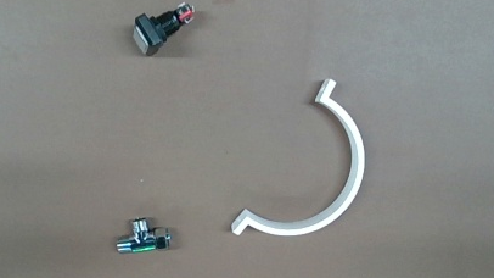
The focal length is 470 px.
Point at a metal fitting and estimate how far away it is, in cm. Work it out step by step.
Pixel: (141, 237)
Edges: (118, 237), (169, 231)
Span in the image = √((169 − 118)² + (237 − 231)²) = 51 px
Physical span ≈ 5.9 cm
Distance = focal length × physical span ÷ span in the image = 470 × 5.9 ÷ 51 = 54.4 cm
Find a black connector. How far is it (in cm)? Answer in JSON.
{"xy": [160, 28], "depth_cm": 46.8}
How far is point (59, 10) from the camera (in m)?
0.500
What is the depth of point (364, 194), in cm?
52.9
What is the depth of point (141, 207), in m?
0.535
